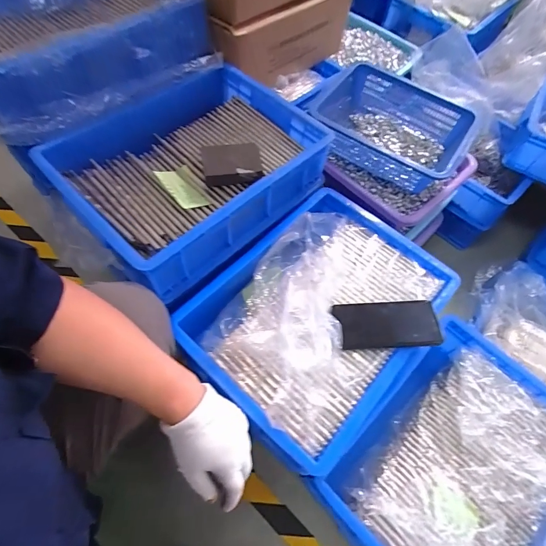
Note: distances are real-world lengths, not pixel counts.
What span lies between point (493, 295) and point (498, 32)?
936mm

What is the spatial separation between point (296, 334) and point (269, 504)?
16.30 inches

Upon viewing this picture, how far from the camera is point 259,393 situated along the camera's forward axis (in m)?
0.475

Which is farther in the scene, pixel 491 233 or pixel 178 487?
pixel 491 233

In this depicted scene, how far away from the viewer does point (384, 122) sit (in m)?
0.777

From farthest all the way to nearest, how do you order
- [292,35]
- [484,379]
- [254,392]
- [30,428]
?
[292,35], [484,379], [254,392], [30,428]

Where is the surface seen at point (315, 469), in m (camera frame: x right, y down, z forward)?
(0.053, 0.250, 0.427)

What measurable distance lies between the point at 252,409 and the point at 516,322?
0.631 m

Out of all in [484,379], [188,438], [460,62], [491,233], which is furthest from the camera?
[491,233]

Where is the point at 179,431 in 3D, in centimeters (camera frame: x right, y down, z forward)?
(-9.5, 15.9, 33.9)

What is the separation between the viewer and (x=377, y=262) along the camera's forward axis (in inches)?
23.54

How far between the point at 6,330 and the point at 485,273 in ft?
3.202

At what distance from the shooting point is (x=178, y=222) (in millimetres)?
522

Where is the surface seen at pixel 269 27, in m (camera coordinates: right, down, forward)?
(-0.006, -0.483, 0.661)

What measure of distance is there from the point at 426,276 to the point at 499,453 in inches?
12.19

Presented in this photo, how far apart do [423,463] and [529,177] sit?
764 millimetres

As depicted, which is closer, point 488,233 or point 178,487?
point 178,487

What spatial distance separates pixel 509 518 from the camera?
1.677 ft

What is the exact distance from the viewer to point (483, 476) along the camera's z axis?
0.538 m

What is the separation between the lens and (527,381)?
1.990 ft

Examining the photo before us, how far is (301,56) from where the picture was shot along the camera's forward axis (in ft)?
2.590

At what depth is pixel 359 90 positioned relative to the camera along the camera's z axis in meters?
0.779

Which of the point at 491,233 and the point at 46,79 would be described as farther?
the point at 491,233
